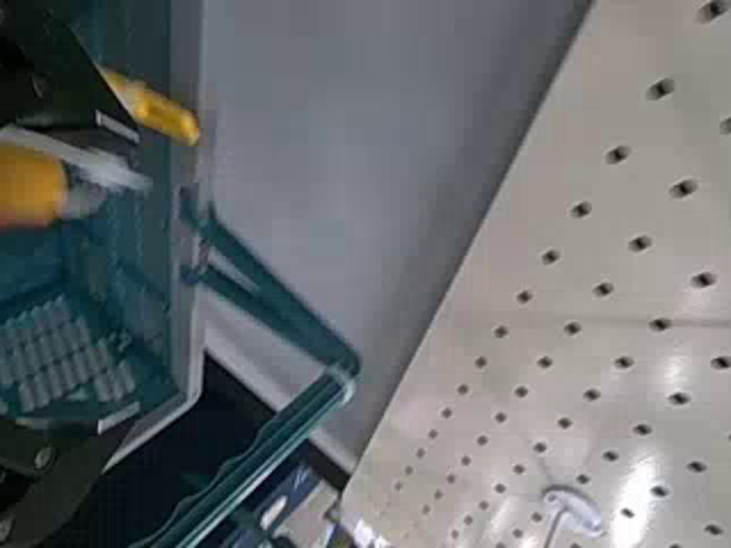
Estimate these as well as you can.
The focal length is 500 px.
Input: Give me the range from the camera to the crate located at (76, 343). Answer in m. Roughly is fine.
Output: 0.35
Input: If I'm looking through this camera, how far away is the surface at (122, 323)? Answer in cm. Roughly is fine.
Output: 36
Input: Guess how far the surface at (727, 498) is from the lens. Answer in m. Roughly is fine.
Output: 0.25
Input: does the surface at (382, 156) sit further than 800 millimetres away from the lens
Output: no
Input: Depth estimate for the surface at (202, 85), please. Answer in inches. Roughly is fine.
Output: 8
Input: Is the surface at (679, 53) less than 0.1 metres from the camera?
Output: no
